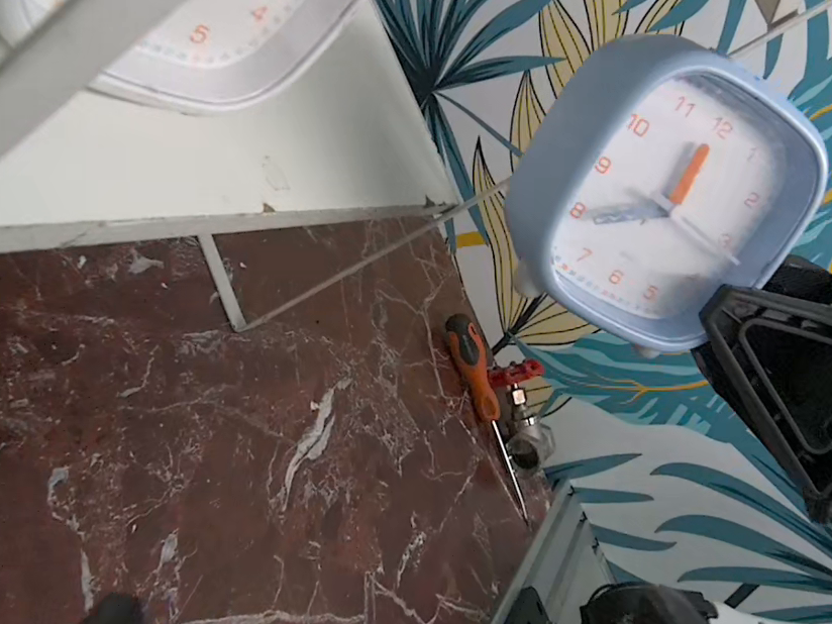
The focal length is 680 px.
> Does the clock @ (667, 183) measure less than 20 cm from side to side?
Yes
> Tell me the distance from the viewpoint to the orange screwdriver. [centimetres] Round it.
About 66 cm
